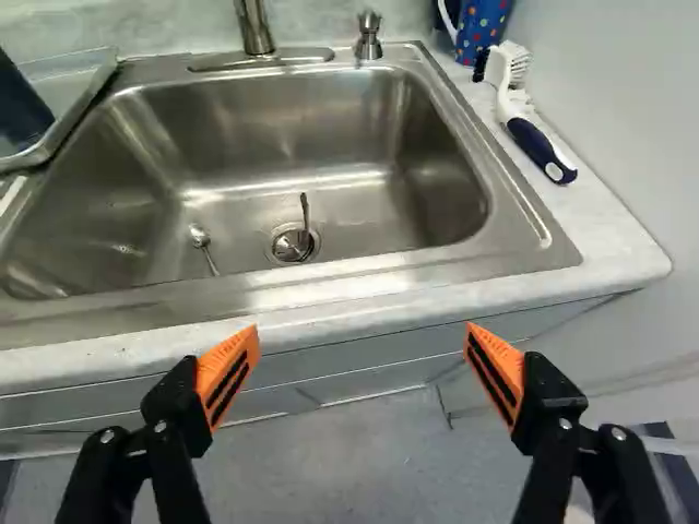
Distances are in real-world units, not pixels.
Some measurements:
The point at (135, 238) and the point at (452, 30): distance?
about 64.6 cm

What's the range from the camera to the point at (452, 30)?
about 45.8 cm

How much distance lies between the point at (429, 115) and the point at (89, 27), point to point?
about 61.9 cm

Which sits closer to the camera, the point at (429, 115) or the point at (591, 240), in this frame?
the point at (591, 240)

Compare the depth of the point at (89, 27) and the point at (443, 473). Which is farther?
the point at (443, 473)

